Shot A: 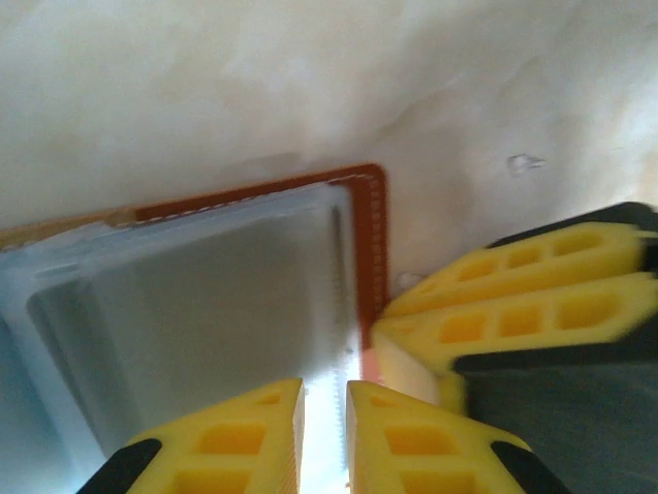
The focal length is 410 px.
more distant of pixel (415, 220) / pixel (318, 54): pixel (415, 220)
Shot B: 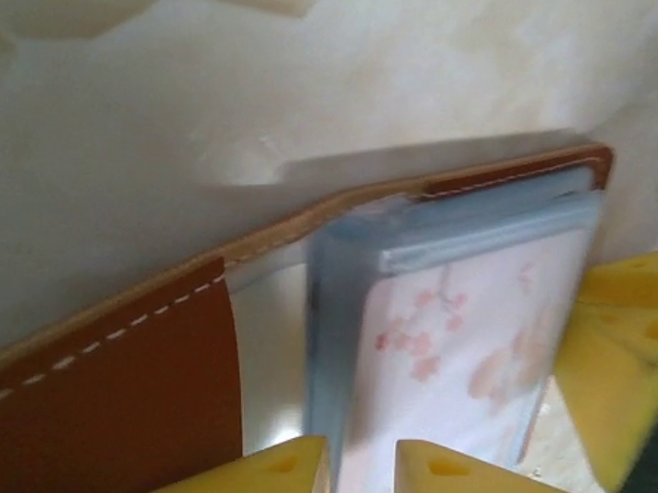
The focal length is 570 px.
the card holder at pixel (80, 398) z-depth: 7.1 centimeters
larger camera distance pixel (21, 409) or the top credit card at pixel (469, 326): the top credit card at pixel (469, 326)
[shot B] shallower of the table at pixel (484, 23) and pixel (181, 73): pixel (181, 73)
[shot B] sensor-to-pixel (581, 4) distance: 10.5 centimeters
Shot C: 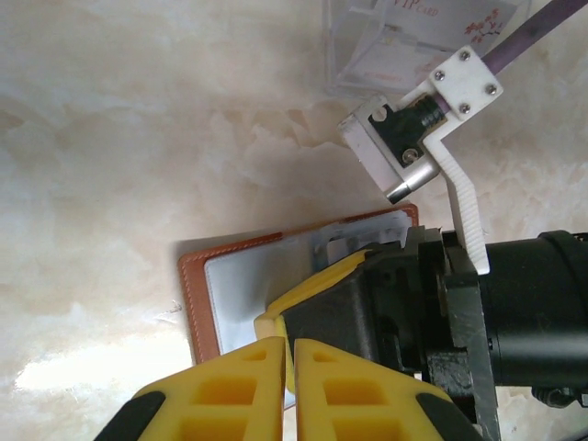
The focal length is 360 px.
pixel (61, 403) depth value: 16.4 centimeters
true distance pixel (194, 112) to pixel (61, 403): 15.0 centimeters
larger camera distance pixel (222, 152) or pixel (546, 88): pixel (546, 88)
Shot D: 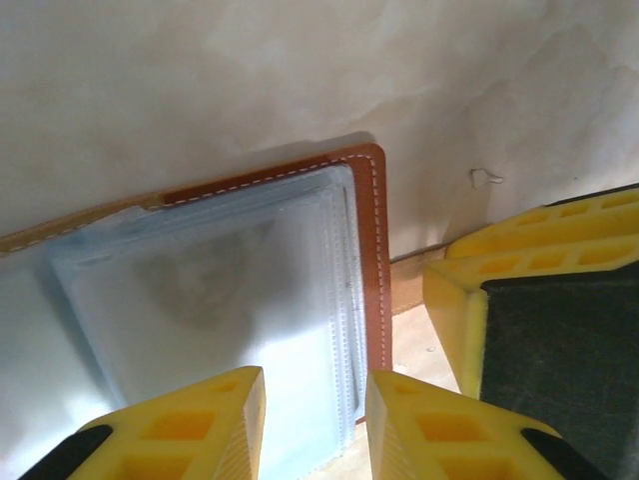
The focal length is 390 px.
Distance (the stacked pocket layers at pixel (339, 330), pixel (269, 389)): 2.6 centimeters
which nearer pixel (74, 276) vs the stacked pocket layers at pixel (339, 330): pixel (74, 276)
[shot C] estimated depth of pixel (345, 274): 15.3 centimeters
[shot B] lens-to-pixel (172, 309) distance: 7.7 centimeters
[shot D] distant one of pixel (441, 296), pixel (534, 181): pixel (534, 181)
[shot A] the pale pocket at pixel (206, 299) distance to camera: 9.0 centimeters
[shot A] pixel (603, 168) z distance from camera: 15.1 centimeters
